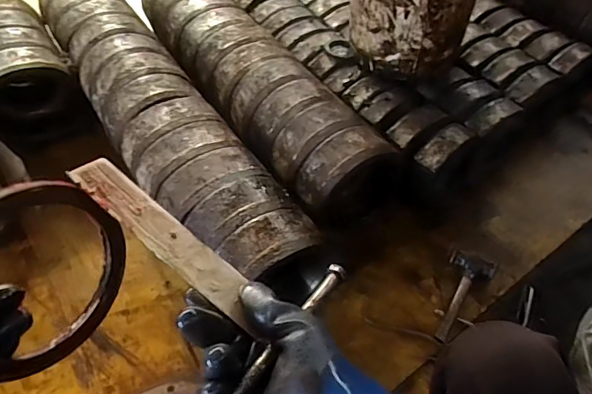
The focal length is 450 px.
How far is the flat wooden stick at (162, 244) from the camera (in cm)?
37.2
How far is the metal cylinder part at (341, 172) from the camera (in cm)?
94.9
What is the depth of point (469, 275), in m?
0.90
